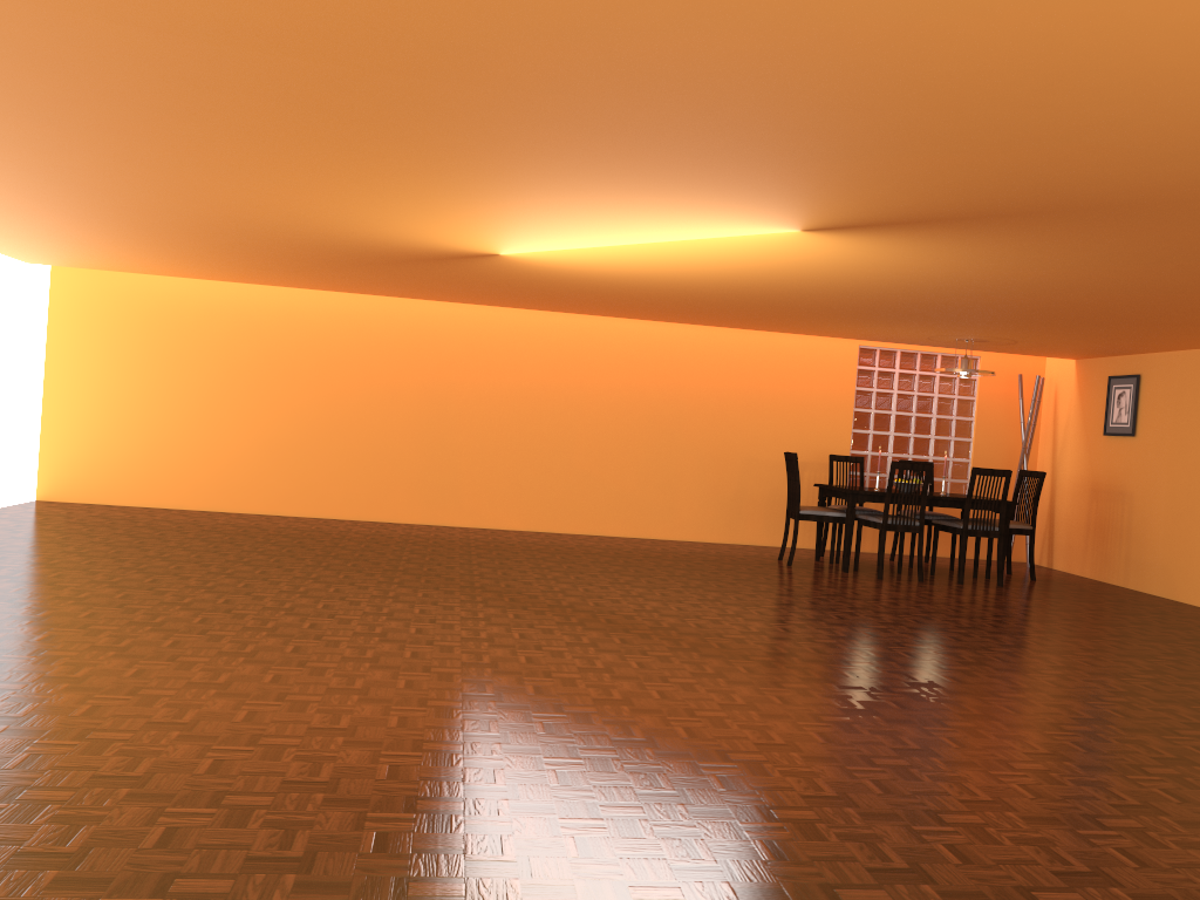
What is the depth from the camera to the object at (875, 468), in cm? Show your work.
Edge pixels: (875, 453), (874, 490)
Real span parallel to the image plane ≈ 26.7 cm
Span in pixels = √((875 - 874)² + (490 - 453)²) = 37 px
Focal length ≈ 1040 px
Distance = focal length · real span / span in pixels = 1040 · 26.7 / 37 = 750.5 cm
